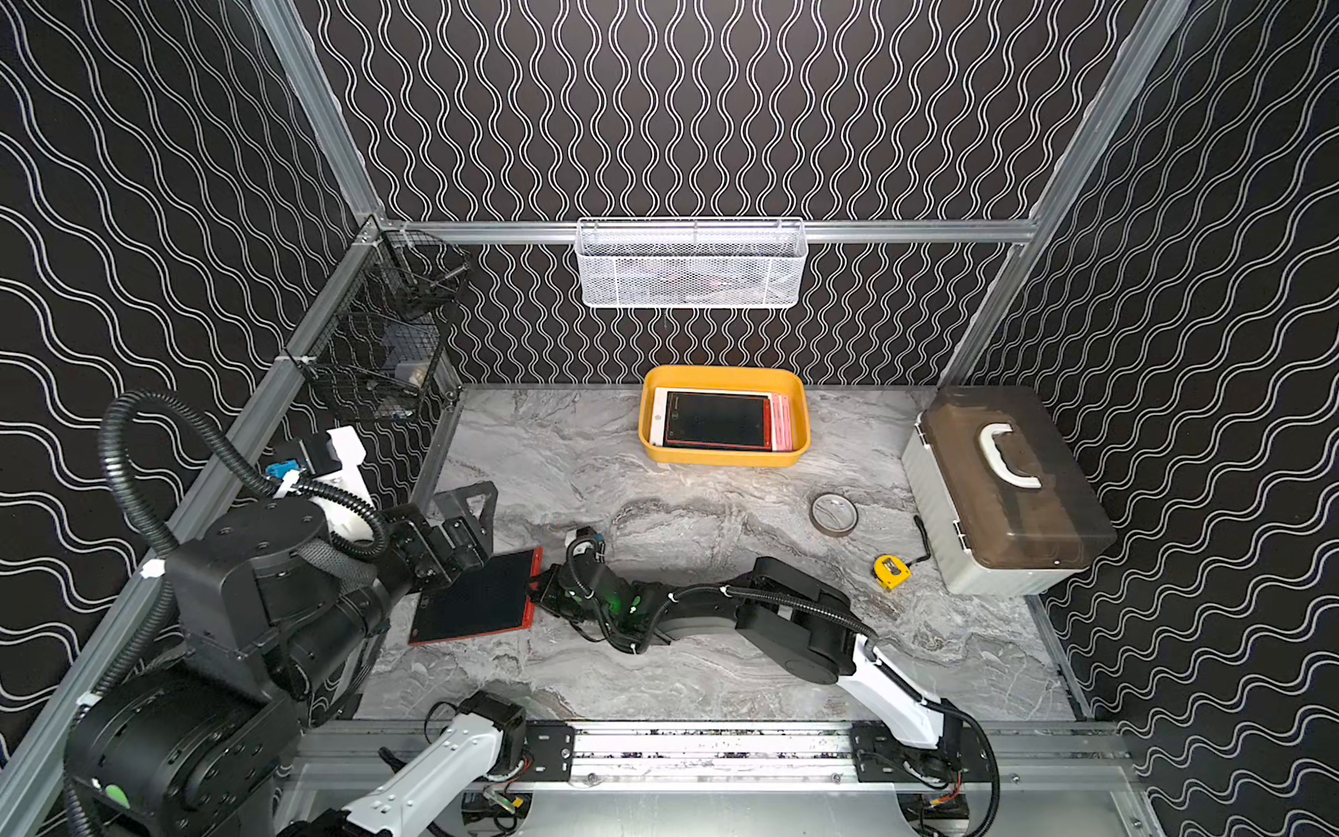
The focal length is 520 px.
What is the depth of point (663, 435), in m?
1.104
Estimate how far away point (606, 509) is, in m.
1.024
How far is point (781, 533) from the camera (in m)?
0.990
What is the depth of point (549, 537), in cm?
98.3
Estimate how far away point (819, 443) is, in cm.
112.6
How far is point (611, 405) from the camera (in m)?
1.199
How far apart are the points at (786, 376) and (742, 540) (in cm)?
40.4
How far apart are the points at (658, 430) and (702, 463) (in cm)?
12.3
